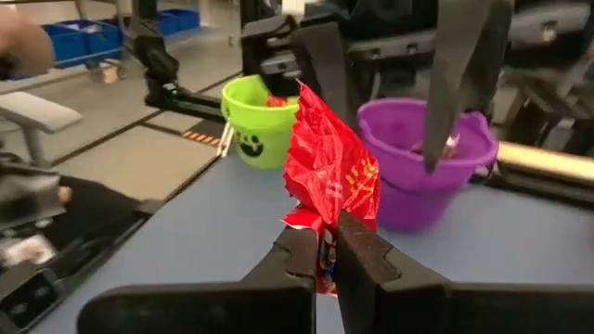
Operator: I need to know which is nearer the camera, the spot at (245, 243) or the spot at (83, 22).
Robot: the spot at (245, 243)
Operator: Are the camera and the spot at (126, 180) separated by more than 100 inches? Yes or no?
Robot: no
Operator: Depth check: is the spot at (354, 20) in front of the spot at (229, 182) from the camera's point of view? Yes or no?
Robot: yes
Operator: Depth estimate for the spot at (90, 158), please.
Robot: 73.5 inches
Operator: Checking: how far is the spot at (90, 158) from the spot at (314, 85)?
Robot: 84.5 inches
Operator: please estimate depth for the spot at (314, 85)
Robot: 6.7 inches
Operator: What's the distance between the spot at (354, 20) and the spot at (126, 180)?
Robot: 72.9 inches
